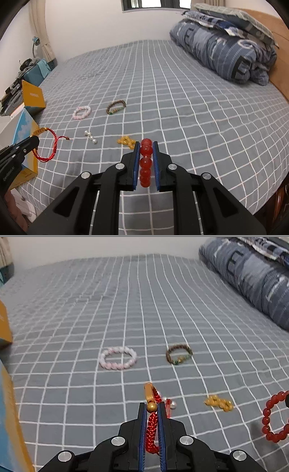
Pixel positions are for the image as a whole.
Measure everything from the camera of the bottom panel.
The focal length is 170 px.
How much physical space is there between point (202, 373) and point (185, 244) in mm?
1088

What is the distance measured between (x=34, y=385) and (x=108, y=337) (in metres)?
0.207

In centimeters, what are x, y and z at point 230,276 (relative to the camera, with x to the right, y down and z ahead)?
(46.3, -43.4, 77.9)

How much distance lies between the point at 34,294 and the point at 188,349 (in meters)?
0.786

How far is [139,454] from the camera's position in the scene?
67mm

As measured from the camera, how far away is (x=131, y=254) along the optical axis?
40.96 inches

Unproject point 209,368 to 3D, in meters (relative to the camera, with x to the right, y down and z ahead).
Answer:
(0.134, 0.027, 0.335)

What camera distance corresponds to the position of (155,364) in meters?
0.338

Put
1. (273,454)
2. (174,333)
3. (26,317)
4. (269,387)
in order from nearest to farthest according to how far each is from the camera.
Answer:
(273,454)
(269,387)
(174,333)
(26,317)

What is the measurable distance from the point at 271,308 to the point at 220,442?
633mm

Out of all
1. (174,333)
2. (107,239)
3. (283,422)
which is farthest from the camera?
(107,239)

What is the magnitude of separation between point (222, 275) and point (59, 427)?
106.6 cm

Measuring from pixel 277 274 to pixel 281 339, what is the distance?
0.296 m

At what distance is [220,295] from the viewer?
72.6 cm

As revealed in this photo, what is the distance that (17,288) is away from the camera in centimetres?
76.5

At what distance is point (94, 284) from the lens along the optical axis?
0.746 m

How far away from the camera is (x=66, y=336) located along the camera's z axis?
415mm

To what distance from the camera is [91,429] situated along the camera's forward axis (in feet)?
0.751

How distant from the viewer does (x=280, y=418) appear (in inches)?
9.30

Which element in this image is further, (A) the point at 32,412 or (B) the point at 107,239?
(B) the point at 107,239

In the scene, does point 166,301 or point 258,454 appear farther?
point 166,301

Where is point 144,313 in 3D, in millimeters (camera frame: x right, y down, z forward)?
(-1, -129, 527)

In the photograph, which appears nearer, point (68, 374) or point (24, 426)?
point (24, 426)
